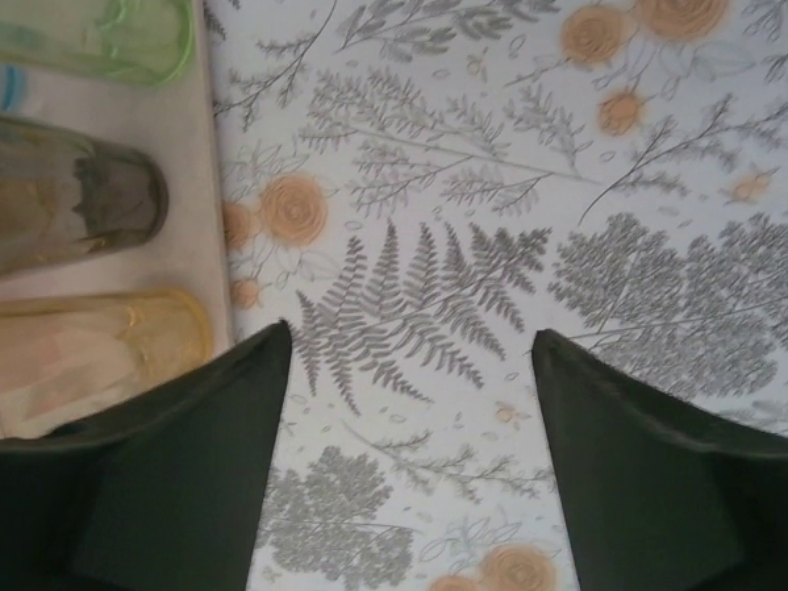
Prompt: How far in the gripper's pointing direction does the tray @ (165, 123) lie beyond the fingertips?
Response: around 17.1 centimetres

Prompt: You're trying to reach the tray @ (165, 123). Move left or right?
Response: left

